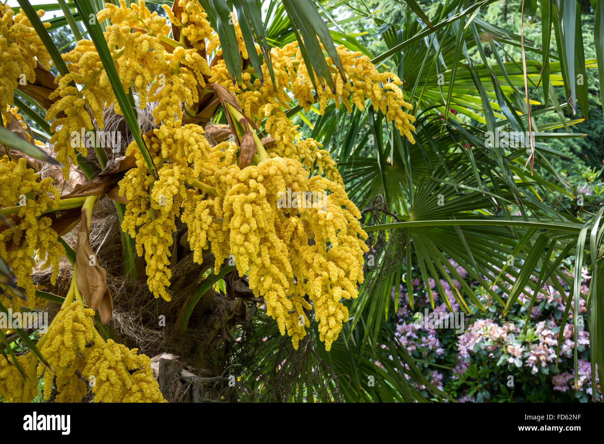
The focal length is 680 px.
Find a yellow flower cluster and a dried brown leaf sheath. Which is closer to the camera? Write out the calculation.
Yellow flower cluster: pixel (250, 225), depth ≈ 106.4 cm
Dried brown leaf sheath: pixel (90, 271), depth ≈ 120.7 cm
Compare the depths: 106.4 < 120.7
Closer: yellow flower cluster
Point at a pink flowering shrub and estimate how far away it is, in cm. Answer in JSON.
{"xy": [499, 346], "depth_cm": 327.2}
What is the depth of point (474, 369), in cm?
346.5
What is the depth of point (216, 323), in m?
1.68
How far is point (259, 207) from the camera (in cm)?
108.2
